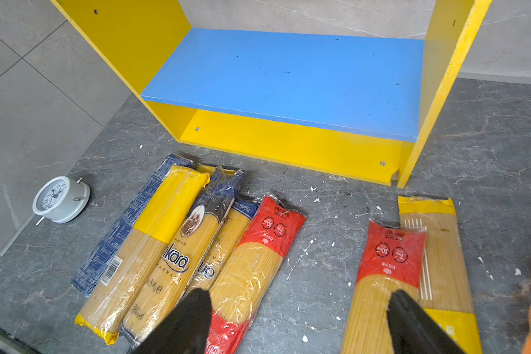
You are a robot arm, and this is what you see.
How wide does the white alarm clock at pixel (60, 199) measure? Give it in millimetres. 98 mm
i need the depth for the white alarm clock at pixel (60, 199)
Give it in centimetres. 49 cm
